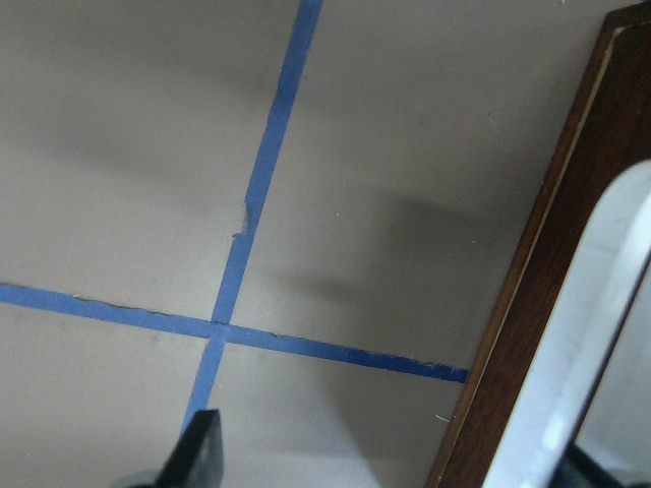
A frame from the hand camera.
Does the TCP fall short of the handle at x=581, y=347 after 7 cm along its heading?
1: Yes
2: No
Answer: 2
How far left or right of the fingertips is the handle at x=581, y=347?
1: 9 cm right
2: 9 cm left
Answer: 1
